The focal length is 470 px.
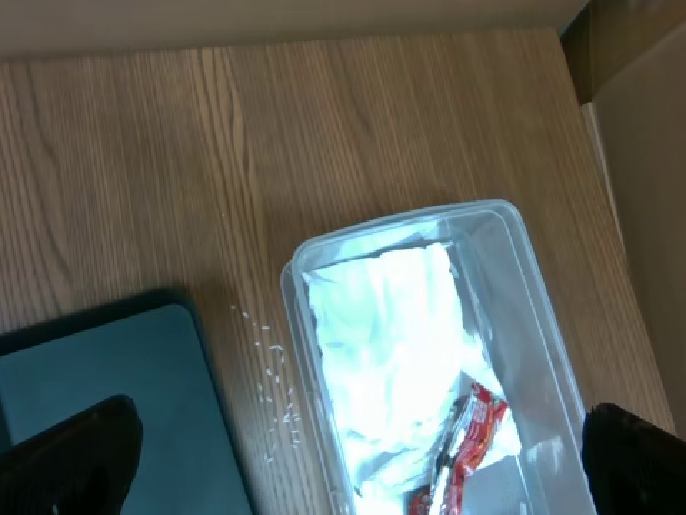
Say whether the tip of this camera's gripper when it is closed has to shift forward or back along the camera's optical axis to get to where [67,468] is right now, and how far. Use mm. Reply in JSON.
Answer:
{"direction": "back", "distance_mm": 20}

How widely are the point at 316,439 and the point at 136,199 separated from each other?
0.850ft

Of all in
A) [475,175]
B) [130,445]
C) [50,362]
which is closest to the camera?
[130,445]

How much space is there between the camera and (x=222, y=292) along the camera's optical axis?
0.408 meters

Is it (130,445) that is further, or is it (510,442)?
(510,442)

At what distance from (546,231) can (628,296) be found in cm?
11.7

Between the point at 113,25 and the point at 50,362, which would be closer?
the point at 50,362

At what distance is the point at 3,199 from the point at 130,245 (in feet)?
0.345

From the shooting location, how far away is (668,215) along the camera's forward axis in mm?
462

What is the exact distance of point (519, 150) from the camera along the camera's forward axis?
493 mm

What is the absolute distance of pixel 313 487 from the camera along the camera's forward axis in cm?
39.1

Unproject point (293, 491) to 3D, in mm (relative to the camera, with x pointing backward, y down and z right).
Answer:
(-388, 195, -41)

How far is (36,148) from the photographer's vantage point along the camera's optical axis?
0.402m

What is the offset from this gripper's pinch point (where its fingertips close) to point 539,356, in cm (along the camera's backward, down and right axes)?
(-27.1, 4.6, 15.5)

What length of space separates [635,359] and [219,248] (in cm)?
43.7

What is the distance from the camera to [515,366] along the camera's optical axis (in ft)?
1.329

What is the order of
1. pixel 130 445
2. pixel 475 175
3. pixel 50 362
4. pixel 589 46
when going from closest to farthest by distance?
pixel 130 445 < pixel 50 362 < pixel 475 175 < pixel 589 46

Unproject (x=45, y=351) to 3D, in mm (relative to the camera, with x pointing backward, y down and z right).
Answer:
(-373, 74, -233)

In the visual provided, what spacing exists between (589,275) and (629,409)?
0.143 m

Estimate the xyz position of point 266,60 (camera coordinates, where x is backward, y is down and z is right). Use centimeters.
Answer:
(-45.7, -19.2, -7.4)

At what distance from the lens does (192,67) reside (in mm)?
441

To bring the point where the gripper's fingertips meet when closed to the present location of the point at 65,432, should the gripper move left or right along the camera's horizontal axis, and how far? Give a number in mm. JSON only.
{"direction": "left", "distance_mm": 49}

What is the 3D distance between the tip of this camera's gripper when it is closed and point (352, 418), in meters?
0.311

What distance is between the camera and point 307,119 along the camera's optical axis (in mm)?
453

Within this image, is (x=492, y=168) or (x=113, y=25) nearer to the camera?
(x=113, y=25)

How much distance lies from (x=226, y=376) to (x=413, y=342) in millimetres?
164

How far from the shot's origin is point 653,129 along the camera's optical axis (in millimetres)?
469
